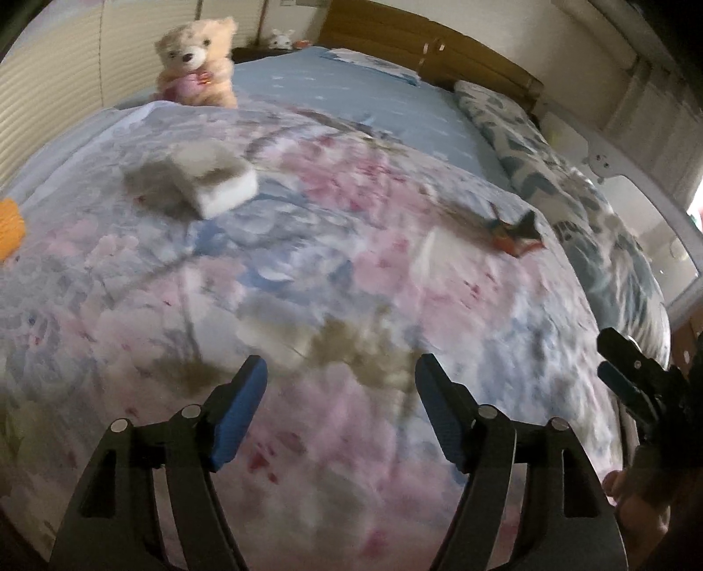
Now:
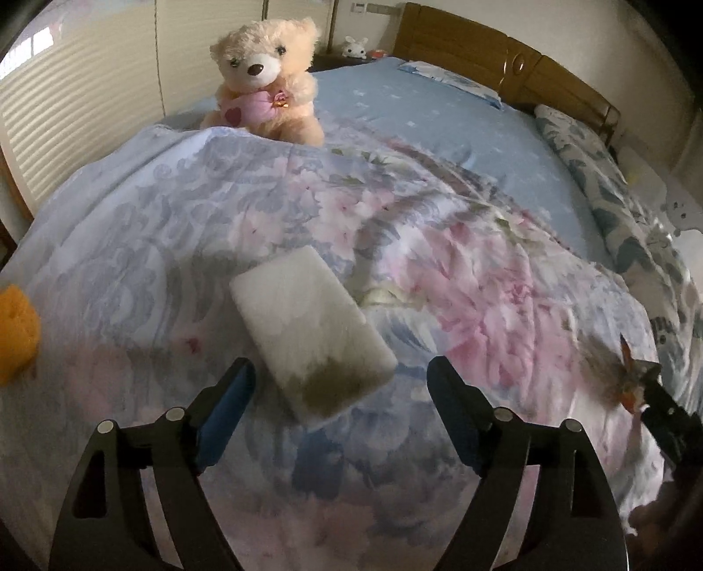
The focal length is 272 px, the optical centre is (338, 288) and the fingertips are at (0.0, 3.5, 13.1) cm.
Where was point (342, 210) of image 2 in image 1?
[241, 136]
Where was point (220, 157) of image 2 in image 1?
[161, 118]
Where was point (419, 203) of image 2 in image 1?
[297, 128]
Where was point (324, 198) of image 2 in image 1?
[230, 131]
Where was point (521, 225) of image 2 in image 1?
[389, 143]
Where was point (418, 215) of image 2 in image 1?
[294, 133]
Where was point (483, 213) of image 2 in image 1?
[351, 133]
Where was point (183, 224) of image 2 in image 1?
[135, 154]
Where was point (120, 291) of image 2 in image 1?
[91, 190]
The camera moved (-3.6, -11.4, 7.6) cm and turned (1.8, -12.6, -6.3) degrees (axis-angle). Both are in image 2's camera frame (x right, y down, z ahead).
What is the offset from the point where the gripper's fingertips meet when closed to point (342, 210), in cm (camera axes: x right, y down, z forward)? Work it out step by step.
In image 1: (241, 136)
Lens distortion: too large to triangulate
Depth by eye ≈ 20.9 cm
Right of the camera ≈ 0.3 cm
Down from the camera ≈ -6.2 cm
Offset = (right, down, depth) - fingertips = (0.3, -6.2, 20.9) - (0.0, 3.5, 13.1) = (0.3, -9.7, 7.8) cm
Would the fingertips close on that exact spot? no
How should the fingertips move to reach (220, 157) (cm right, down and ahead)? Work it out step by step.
In image 1: (161, 118)
Lens distortion: too large to triangulate
Depth by eye ≈ 23.7 cm
Right of the camera ≈ -12.1 cm
Down from the camera ≈ -13.5 cm
Offset = (right, down, depth) - fingertips = (-12.1, -13.5, 23.7) - (0.0, 3.5, 13.1) = (-12.1, -17.0, 10.6) cm
Would the fingertips close on that exact spot? no
